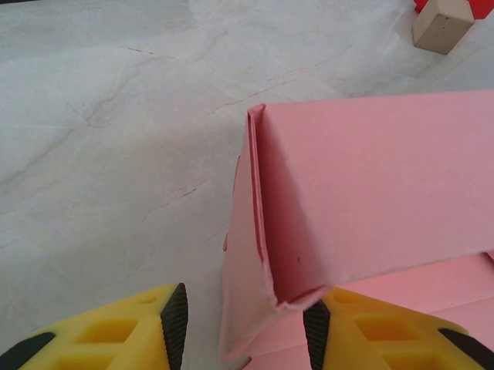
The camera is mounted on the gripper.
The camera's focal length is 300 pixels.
Panning which way, left or right, would be a mistake if you want the small wooden cube at (444, 21) centred in the shot?
=> left
Suppose a grasp at the current spot misses the small wooden cube at (444, 21). Seen from the camera, which side of the small wooden cube at (444, 21) did the empty grasp land on, left or right?
=> left
